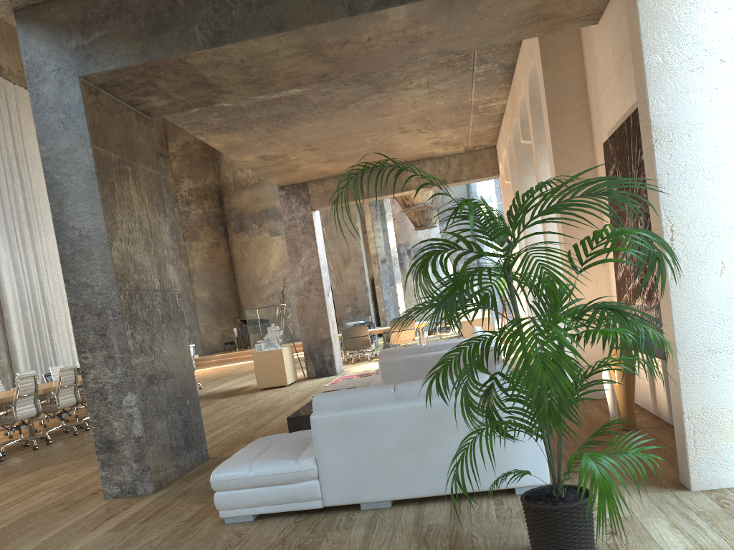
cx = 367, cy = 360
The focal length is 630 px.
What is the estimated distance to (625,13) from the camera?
177 inches

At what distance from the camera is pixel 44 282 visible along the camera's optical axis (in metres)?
17.1

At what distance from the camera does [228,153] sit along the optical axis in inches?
376

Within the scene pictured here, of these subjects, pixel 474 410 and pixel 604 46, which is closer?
pixel 474 410

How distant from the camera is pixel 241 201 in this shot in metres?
26.5

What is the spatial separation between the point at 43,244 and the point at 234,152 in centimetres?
1041

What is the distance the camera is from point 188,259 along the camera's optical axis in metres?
27.1

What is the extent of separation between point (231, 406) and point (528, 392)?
27.3ft

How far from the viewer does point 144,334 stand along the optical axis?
522 centimetres

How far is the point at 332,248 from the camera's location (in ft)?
63.5

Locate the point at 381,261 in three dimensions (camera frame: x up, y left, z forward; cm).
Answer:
(287, -43, 1837)

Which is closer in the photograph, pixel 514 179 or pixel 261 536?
pixel 261 536

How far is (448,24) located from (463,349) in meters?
3.39

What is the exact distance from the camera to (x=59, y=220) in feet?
16.1

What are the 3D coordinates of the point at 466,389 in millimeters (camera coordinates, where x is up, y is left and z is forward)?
(-135, -453, 2854)

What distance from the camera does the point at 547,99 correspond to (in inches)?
235

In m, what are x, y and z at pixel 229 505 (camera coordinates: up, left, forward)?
(-0.90, 0.85, 3.92)

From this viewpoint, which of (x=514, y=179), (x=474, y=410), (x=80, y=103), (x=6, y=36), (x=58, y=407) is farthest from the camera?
(x=6, y=36)

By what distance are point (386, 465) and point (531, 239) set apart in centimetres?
624

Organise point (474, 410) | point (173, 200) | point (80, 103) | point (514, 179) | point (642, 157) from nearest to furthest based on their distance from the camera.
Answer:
1. point (474, 410)
2. point (642, 157)
3. point (80, 103)
4. point (514, 179)
5. point (173, 200)

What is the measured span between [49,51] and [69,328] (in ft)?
48.0

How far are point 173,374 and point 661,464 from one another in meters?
3.99
